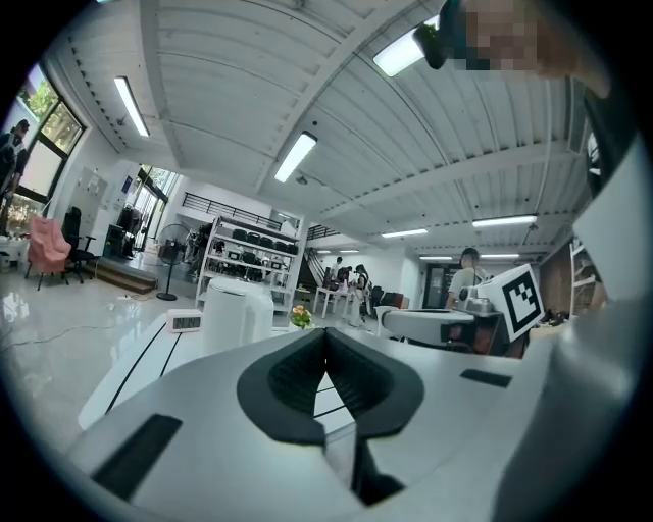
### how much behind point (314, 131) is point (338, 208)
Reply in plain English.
Point (338, 208) is 6.5 ft farther back.

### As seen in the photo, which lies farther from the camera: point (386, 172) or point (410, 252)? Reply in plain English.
Point (410, 252) is the farther one.

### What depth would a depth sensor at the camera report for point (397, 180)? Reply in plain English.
7.5 ft, roughly.

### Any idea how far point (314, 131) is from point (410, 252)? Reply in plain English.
The distance is about 14.9 ft.

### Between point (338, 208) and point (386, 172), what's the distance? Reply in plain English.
Close to 5.3 ft.

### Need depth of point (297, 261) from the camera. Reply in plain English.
12.3 ft.

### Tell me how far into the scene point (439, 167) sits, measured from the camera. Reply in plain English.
About 5.6 ft from the camera.

